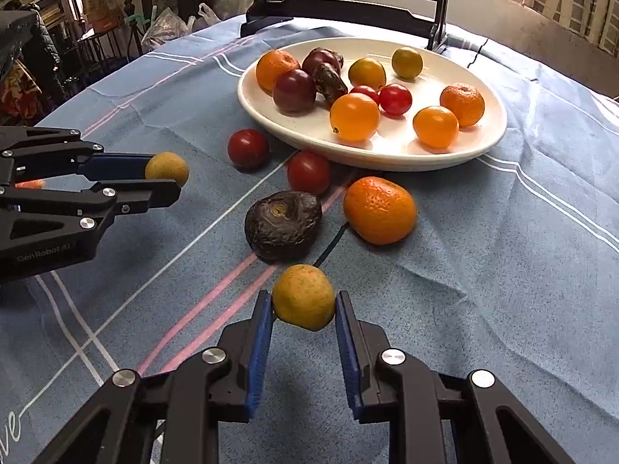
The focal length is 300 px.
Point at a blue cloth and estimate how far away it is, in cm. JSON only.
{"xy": [542, 267], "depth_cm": 15.5}
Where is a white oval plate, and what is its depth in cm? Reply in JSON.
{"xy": [393, 137], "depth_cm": 23.3}
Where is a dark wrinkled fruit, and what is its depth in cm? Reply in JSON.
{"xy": [282, 225], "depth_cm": 16.1}
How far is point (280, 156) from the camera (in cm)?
23.3
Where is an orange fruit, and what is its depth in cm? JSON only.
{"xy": [379, 210], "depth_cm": 15.7}
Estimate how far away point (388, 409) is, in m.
0.063
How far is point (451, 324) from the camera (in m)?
0.134
